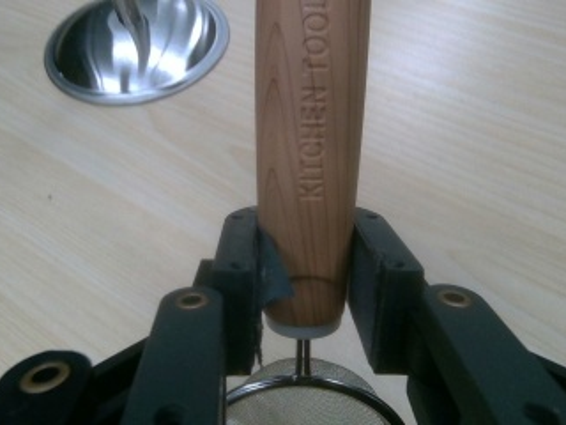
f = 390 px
spatial distance point (234, 330) to point (503, 208) (centimeters): 20.6
can see the handle: Yes.
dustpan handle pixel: Not in the image.
distance point (175, 25) to point (160, 96) (centimeters): 7.2
